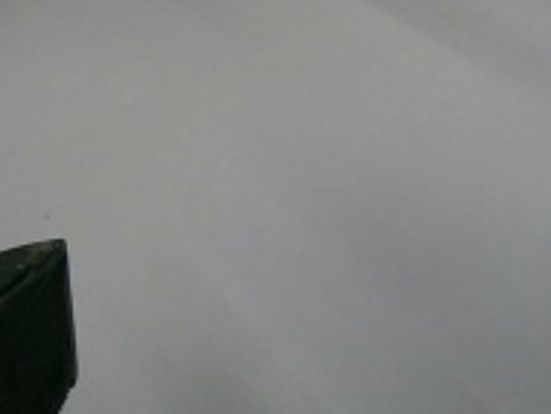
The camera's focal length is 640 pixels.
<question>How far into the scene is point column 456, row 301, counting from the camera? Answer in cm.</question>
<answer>about 14.3cm</answer>
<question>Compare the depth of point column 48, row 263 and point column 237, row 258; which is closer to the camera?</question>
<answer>point column 48, row 263</answer>
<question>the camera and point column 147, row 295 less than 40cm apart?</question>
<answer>yes</answer>
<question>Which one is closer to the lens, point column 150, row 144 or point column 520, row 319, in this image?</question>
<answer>point column 520, row 319</answer>
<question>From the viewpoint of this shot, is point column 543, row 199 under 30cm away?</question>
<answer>yes</answer>
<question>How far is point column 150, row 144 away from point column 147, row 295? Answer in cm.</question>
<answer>about 5.4cm</answer>
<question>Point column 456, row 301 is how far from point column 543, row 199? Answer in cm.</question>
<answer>about 3.9cm</answer>
